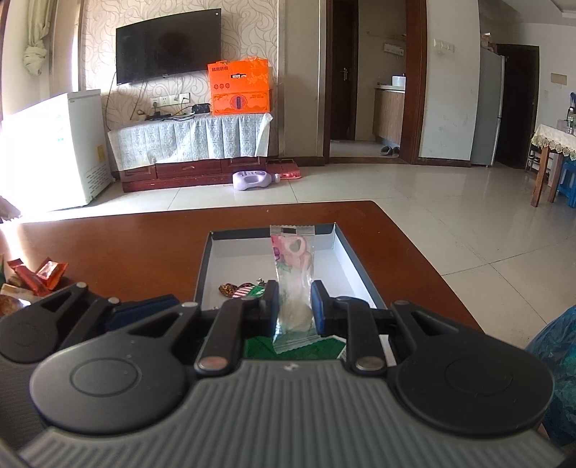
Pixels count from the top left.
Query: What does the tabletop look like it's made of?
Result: It looks like dark reddish-brown wood or a wood-look laminate.
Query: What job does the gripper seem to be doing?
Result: It seems to be putting a packet into an open container or taking one out of it.
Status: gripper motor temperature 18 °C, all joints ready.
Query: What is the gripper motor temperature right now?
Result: The gripper motor temperature is 18 °C.
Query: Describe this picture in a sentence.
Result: A black two-fingered gripper holds a clear plastic packet above a white container on a brown table, in a home with a tiled floor and a wall-mounted TV.
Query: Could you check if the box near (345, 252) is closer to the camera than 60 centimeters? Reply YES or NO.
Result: YES
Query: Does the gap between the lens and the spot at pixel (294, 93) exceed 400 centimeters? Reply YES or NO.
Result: NO
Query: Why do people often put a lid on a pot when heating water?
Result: A lid keeps the heat in, so the water boils sooner.
